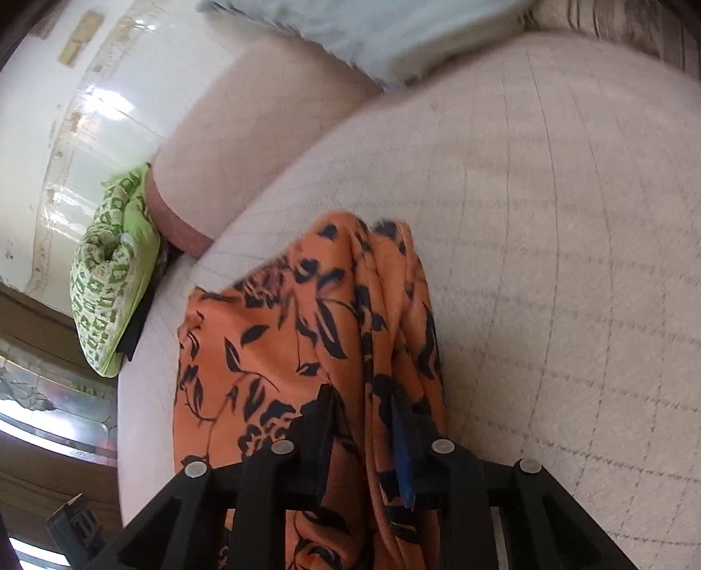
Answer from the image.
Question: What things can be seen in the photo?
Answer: There is a folded piece of patterned cloth, a quilted surface, some cushions, a green and white patterned item and a black gripper.

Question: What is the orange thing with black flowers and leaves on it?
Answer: It is a folded piece of cloth that looks like a garment.

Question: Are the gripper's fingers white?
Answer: No, the gripper's fingers are black.

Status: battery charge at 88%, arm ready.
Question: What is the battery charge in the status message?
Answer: The battery charge is 88%.

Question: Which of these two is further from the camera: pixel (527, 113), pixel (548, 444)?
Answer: pixel (527, 113)

